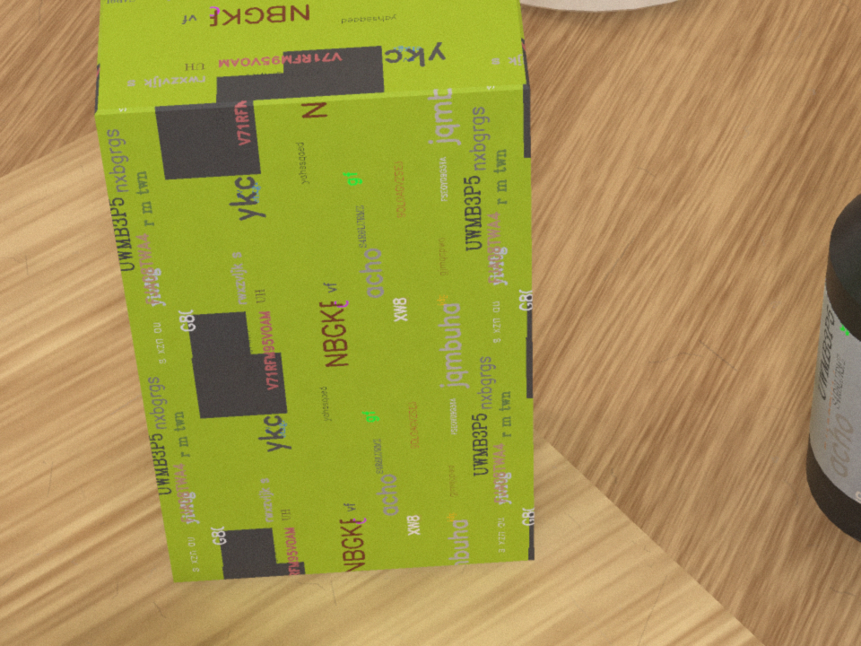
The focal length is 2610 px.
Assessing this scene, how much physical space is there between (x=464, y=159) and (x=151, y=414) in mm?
111

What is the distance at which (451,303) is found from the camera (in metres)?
0.613

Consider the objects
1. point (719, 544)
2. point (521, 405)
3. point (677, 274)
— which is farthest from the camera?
point (677, 274)

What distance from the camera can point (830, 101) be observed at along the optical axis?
806 mm

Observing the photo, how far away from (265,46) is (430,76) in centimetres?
3.8

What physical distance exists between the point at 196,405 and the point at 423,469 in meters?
0.062

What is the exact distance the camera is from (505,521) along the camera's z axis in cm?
67.2

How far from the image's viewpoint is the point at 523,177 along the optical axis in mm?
585

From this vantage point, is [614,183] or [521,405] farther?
[614,183]

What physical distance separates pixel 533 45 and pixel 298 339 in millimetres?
238

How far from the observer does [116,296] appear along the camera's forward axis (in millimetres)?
758

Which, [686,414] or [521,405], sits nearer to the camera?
[521,405]

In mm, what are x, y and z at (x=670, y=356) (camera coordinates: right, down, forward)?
(67, 9, 734)

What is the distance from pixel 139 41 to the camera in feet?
1.905

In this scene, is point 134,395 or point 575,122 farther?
point 575,122

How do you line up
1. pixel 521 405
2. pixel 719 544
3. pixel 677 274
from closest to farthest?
1. pixel 521 405
2. pixel 719 544
3. pixel 677 274

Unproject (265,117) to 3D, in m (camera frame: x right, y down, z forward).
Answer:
(-0.036, -0.045, 0.568)

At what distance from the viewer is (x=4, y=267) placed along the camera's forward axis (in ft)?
2.518

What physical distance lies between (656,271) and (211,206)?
20.6 cm

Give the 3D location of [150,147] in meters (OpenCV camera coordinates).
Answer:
(-0.061, -0.038, 0.573)

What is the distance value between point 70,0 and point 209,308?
0.890 ft

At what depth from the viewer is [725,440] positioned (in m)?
0.712

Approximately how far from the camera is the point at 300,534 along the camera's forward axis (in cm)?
67.2
